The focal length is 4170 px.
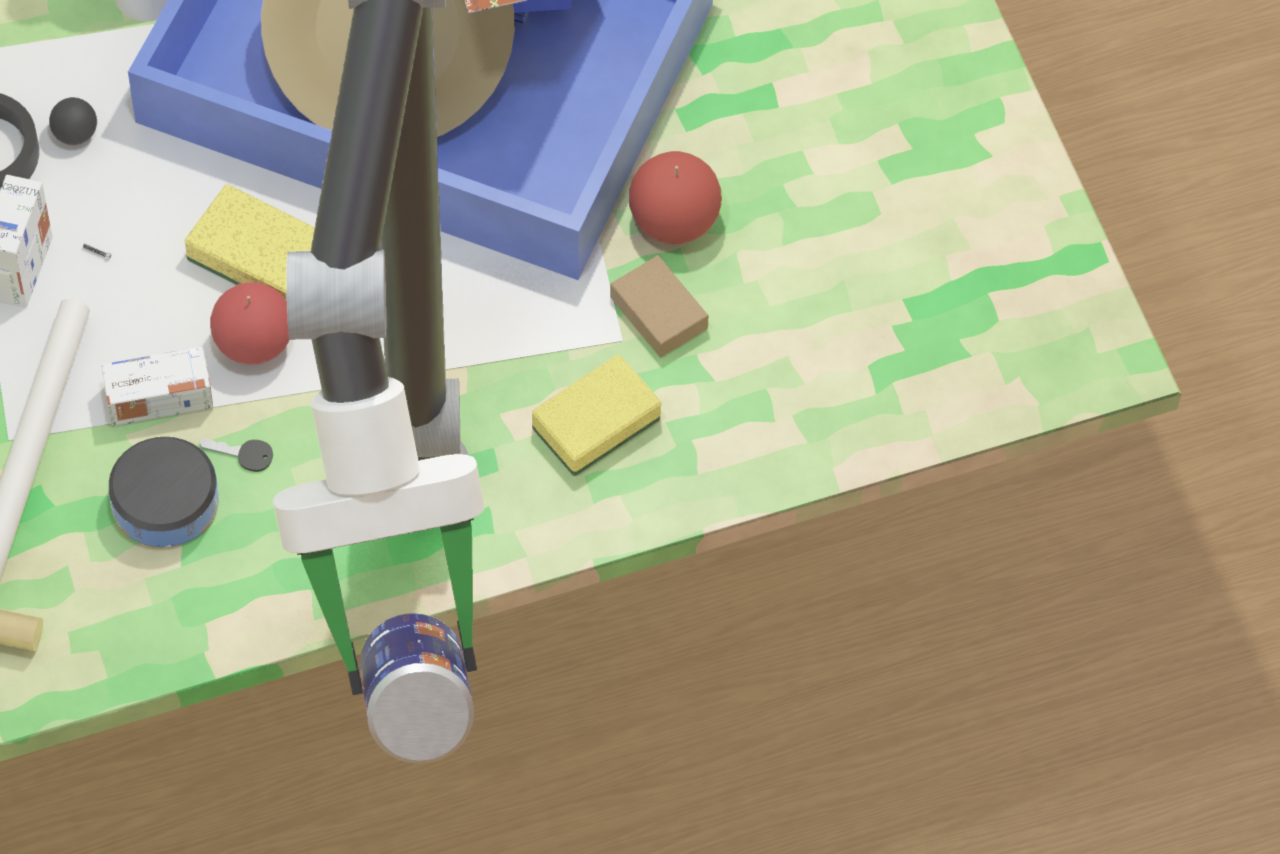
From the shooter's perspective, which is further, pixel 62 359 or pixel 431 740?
pixel 62 359

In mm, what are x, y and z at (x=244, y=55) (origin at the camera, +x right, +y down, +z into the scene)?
(-333, -313, 3515)

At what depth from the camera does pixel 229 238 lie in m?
3.39

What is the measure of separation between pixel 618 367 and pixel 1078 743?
837mm

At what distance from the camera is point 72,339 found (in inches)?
131.99

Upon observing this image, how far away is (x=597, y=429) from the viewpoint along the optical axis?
3.31 m

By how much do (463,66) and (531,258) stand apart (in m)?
0.18

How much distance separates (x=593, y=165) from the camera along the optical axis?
3467mm

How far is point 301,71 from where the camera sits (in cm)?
346.4

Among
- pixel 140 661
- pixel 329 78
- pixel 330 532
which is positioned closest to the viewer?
pixel 330 532

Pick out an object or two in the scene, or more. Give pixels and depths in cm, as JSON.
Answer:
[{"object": "can", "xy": [163, 491], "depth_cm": 327.2}]

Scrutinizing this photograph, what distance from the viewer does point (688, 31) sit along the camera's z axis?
11.466 feet

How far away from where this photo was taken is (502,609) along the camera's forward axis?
3292mm

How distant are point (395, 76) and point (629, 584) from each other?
51.45 inches

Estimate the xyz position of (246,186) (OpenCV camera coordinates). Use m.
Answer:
(-0.326, -0.199, 3.454)

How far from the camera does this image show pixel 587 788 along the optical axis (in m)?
3.94

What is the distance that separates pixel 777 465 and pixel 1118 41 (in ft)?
3.91

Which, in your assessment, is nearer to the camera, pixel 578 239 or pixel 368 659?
pixel 368 659
